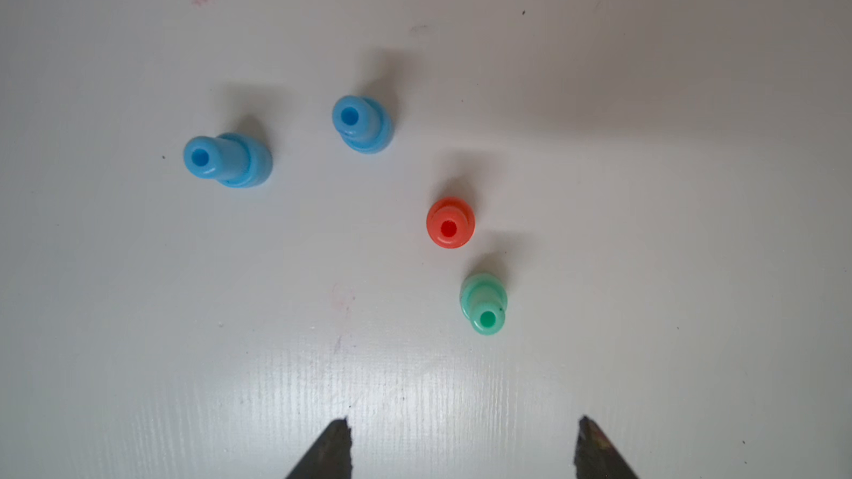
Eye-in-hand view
- What is the current distance between the fingertips and the green stamp located at (483, 307), in cm?
- 8.4 cm
- gripper to the red stamp located at (451, 224) move?? left right up down fwd back
In cm, please.
- Left by 0.8 cm, then up by 1.5 cm, then forward by 9.9 cm
